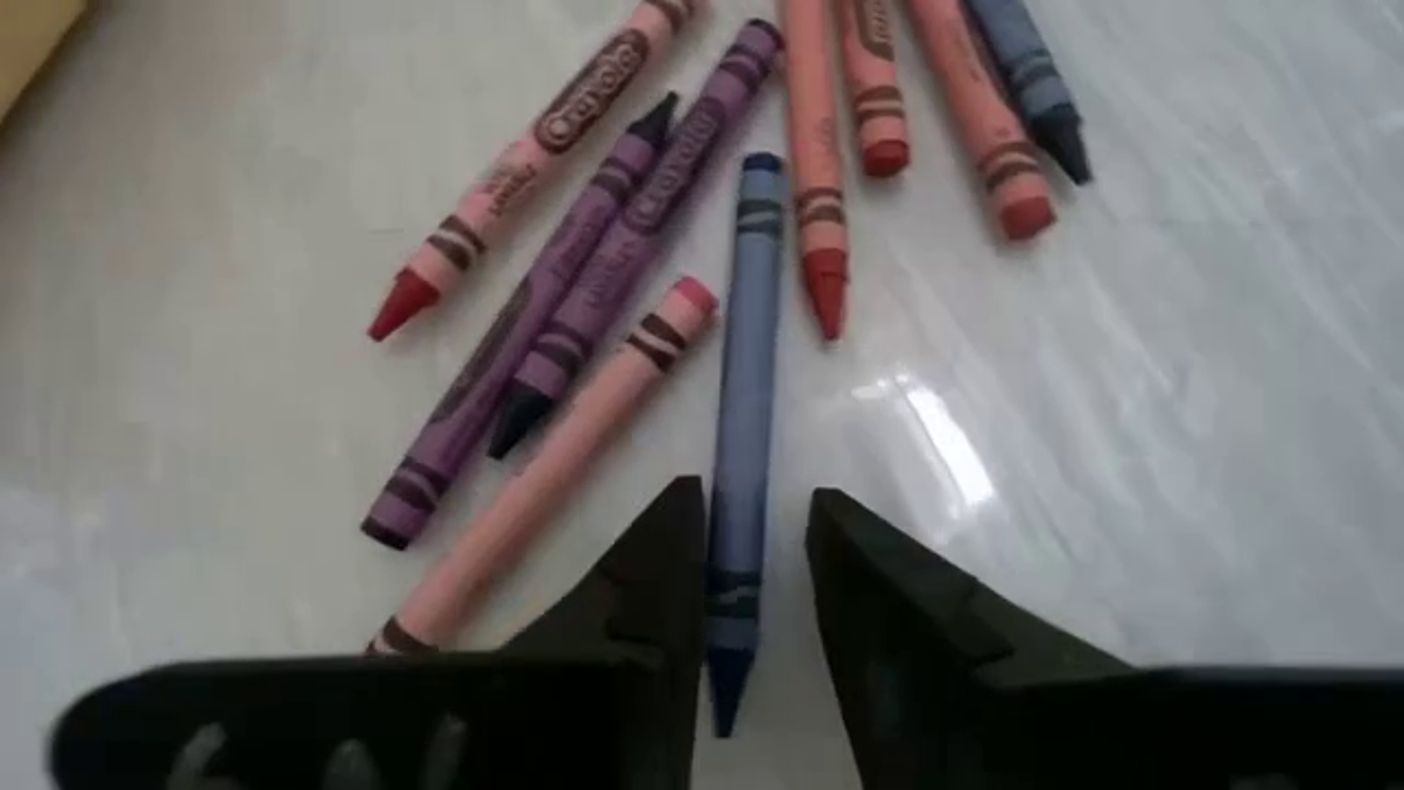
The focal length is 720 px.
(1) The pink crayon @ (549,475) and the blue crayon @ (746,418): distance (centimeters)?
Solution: 3.2 cm
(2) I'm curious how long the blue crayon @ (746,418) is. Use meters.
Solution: 0.093 m
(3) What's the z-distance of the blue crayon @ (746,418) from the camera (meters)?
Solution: 0.110 m
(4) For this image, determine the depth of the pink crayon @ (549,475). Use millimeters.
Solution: 110 mm
